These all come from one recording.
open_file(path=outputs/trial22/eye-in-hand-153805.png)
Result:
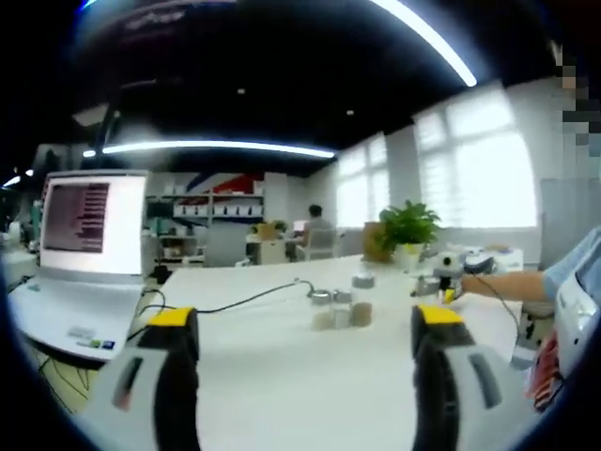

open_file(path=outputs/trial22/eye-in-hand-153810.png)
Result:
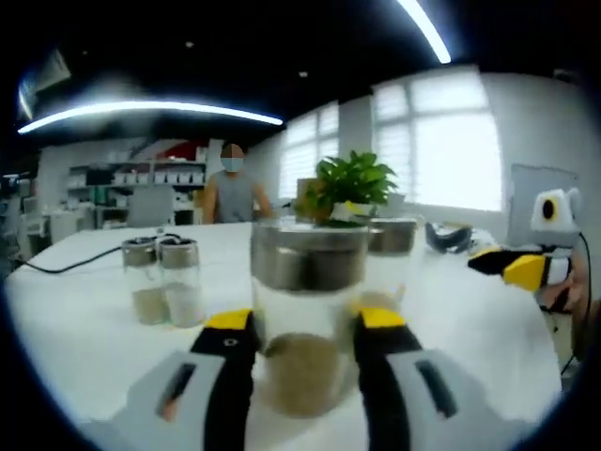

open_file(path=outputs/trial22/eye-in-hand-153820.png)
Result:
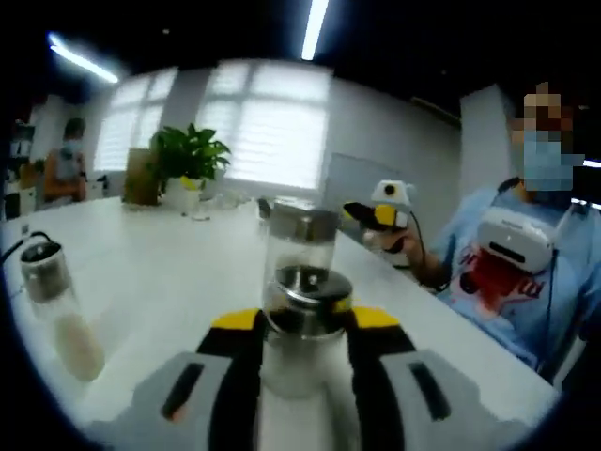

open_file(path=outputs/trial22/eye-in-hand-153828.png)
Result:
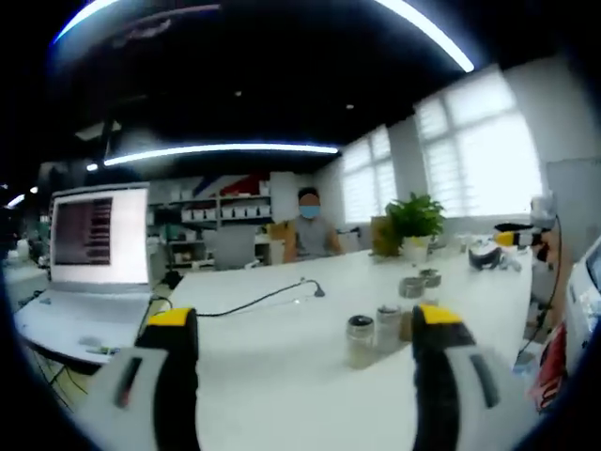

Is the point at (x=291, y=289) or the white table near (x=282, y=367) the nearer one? The white table near (x=282, y=367)
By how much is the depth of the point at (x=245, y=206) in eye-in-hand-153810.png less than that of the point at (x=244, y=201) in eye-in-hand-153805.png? 3.56 m
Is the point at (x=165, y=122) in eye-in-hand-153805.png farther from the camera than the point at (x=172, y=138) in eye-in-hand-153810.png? No
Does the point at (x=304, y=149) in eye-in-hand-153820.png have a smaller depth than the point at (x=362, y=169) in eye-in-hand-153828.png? Yes
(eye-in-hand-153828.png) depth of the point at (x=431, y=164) Approximately 2.29 m
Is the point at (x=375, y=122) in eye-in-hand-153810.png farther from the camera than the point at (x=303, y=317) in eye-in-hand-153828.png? Yes
